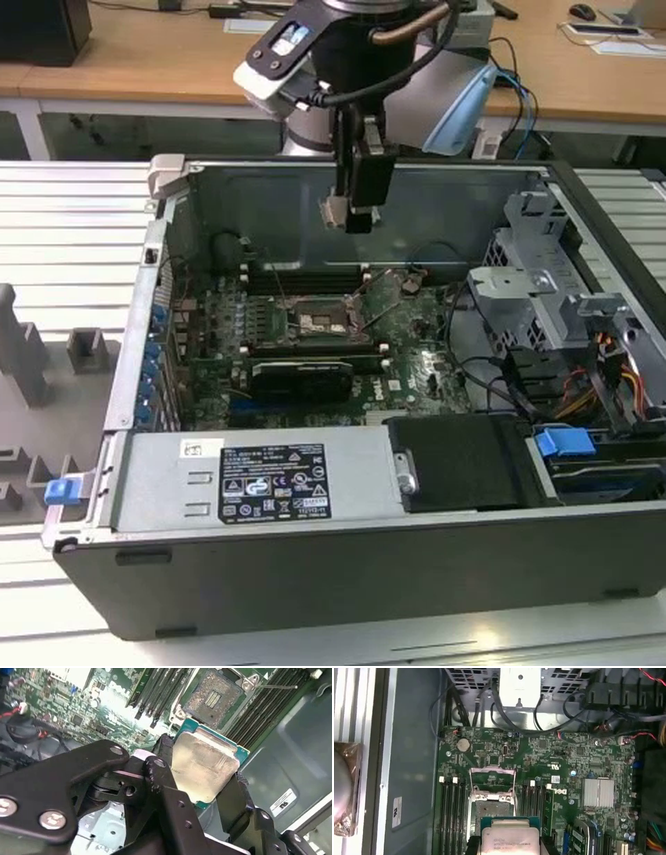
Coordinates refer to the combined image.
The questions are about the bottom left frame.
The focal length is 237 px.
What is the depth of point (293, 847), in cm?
10.6
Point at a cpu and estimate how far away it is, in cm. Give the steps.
Position in the image: (204, 760)
Opposite edges: (172, 748), (228, 781)
Size in the image = sqrt((228 - 172)^2 + (781 - 748)^2) = 65 px
Physical size ≈ 4.1 cm
Distance = focal length * physical size / size in the image = 237 * 4.1 / 65 = 14.9 cm
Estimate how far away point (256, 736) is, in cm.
31.1
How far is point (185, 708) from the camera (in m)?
0.289
